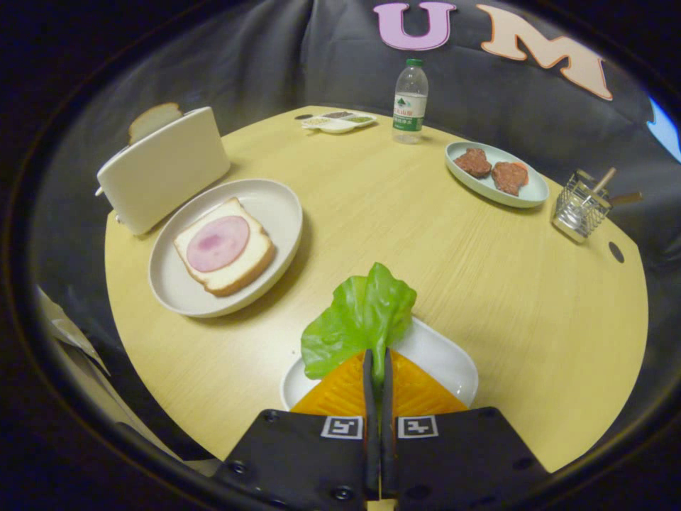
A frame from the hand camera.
point x=318, y=103–the green lettuce leaf located at x=355, y=319 distance (millimeters): 987
the small divided dish located at x=339, y=123 camera range (millimeters): 480
the round wooden table located at x=489, y=284 to the round white plate located at x=276, y=206 straight line (millimeters): 277
the round white plate located at x=276, y=206 observed depth (millimeters): 289
the round wooden table located at x=489, y=284 z distance from camera (millimeters): 213
which farther point x=406, y=212 vs the green lettuce leaf located at x=355, y=319: point x=406, y=212
